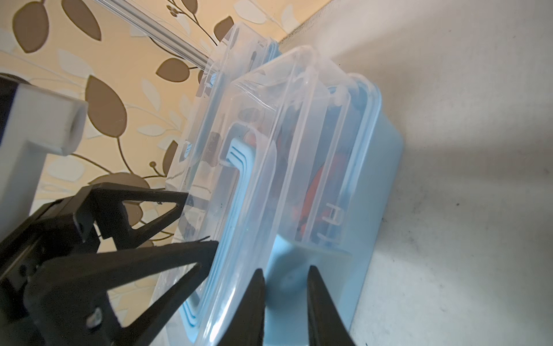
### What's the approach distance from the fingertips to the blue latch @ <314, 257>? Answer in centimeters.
Something like 0.7 cm.

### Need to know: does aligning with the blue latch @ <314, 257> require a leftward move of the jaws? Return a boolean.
false

